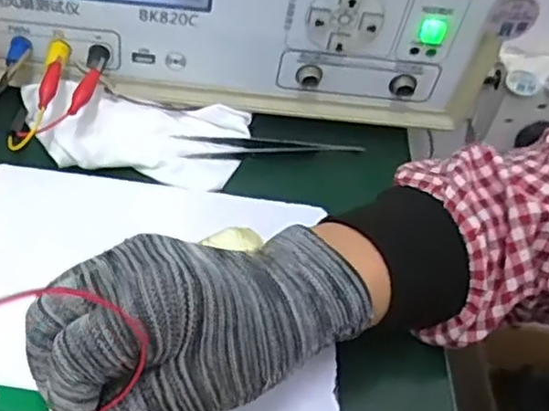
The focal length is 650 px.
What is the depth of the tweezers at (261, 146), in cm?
41.2
